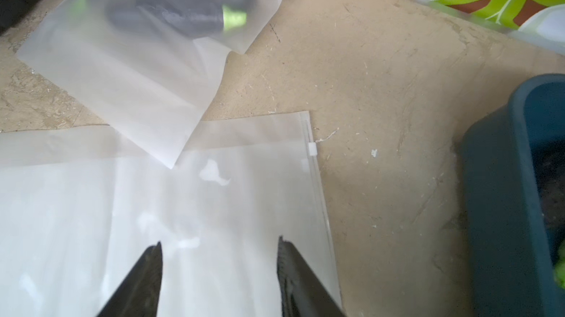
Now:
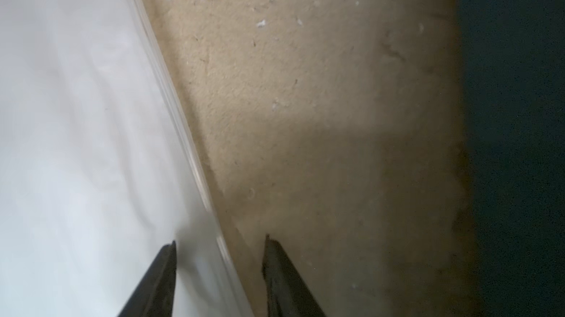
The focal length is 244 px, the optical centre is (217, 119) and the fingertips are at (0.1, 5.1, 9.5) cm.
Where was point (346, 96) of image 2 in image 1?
[414, 281]
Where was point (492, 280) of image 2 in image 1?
out of view
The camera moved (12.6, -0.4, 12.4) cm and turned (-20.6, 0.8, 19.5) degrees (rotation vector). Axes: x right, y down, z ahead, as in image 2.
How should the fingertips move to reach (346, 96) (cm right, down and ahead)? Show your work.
Match in image 1: (414, 281)
Lens distortion: small
With the camera's turn undone = (414, 281) rotated by (20.6, -0.8, -19.5) degrees = (412, 114)
Parallax in x = 412 - 346 = 66 px
Pixels from centre = 412 - 217 = 195 px
Depth = (focal length * move right - pixels from centre * move ahead) / parallax = (244 * 12.6 - 195 * 12.4) / 66 = (3074.4 - 2418) / 66 = 656.4 / 66 = 9.9 cm
Right of the camera = (x - centre x) * depth / focal length = (346 - 217) * 9.9 / 244 = 5.2 cm
Down from the camera = (y - centre y) * depth / focal length = (96 - 119) * 9.9 / 244 = -0.9 cm
From the fingertips = (right, down, depth) - fingertips = (5.2, -0.9, 9.9) - (0.1, 5.1, 9.5) = (5.1, -6.0, 0.4) cm
Between the fingers? no
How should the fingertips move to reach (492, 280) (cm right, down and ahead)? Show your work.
Match in image 1: out of view, so can't triangulate
Estimated depth ≈ 8.1 cm
Right of the camera ≈ 9.1 cm
Down from the camera ≈ 5.0 cm
From the fingertips = (right, down, depth) - fingertips = (9.1, 5.0, 8.1) - (0.1, 5.1, 9.5) = (9.0, -0.1, -1.4) cm
Between the fingers? no
